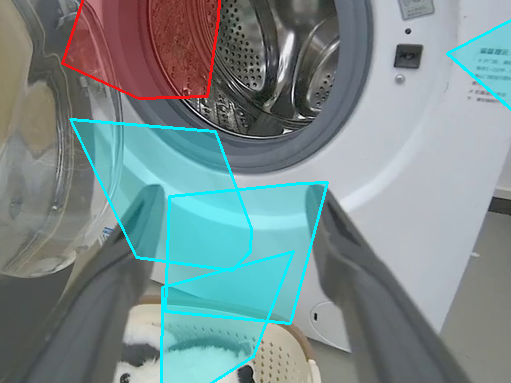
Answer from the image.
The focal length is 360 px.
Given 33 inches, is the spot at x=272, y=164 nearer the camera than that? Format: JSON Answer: {"result": true}
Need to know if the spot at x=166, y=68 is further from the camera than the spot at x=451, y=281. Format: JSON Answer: {"result": true}
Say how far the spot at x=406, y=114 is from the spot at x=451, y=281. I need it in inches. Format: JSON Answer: {"result_in": 8.2}
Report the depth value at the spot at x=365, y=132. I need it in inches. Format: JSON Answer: {"result_in": 15.4}
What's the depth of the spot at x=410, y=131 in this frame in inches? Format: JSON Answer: {"result_in": 14.6}
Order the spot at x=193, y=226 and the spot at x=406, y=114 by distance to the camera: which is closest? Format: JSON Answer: {"result": "spot at x=406, y=114"}
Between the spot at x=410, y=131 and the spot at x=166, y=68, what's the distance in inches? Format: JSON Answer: {"result_in": 15.1}
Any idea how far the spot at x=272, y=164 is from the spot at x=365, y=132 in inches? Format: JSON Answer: {"result_in": 4.7}
